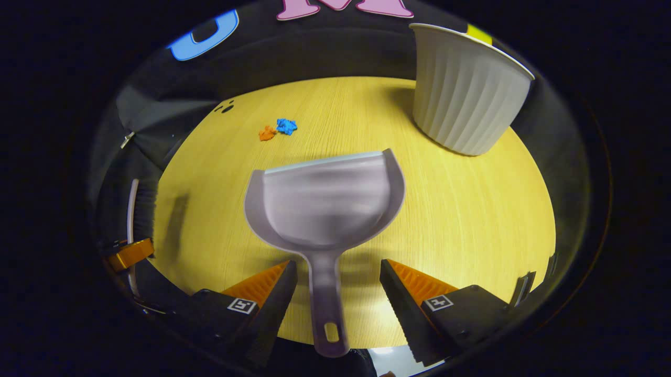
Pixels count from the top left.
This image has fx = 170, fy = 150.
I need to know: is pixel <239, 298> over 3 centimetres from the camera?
Yes
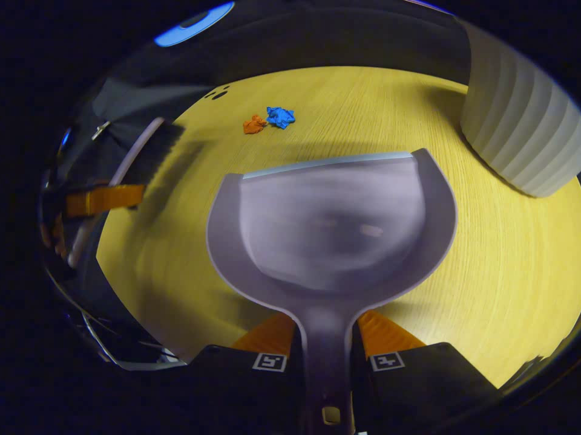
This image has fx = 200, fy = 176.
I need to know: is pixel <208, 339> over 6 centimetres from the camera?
Yes
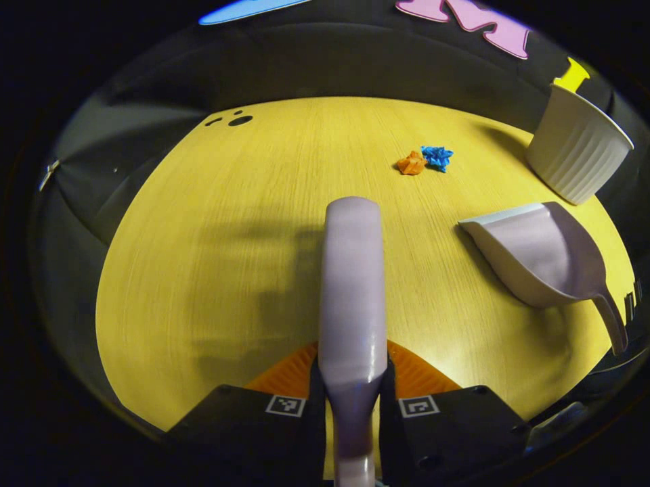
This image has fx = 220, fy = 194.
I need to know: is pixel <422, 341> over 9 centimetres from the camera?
Yes
